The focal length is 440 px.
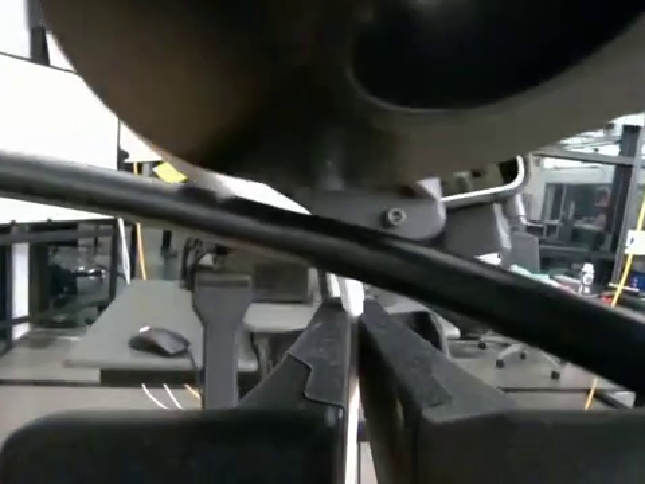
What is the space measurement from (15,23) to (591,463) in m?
3.61

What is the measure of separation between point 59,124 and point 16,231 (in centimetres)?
68.8

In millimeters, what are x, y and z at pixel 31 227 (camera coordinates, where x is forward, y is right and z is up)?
(2537, -1742, 85)

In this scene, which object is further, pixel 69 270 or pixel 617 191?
pixel 617 191

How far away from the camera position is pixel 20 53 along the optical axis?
2.73m

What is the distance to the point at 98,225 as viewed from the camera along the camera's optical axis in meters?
2.95

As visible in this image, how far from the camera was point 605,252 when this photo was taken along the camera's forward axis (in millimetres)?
3594

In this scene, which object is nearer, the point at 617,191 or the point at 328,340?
the point at 328,340

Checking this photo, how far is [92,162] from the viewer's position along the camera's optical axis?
2.80 meters

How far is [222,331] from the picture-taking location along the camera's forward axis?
1.682 ft

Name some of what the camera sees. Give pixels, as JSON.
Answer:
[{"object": "cable", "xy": [351, 295]}]

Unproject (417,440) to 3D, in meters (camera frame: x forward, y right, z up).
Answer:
(0.059, 0.013, -0.027)

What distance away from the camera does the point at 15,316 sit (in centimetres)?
266.1

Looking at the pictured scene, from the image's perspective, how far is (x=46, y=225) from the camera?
2626 mm

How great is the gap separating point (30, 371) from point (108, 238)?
1.02 meters

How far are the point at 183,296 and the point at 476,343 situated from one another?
10.228 feet

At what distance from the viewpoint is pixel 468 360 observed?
3426 mm

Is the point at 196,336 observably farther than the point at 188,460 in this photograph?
Yes
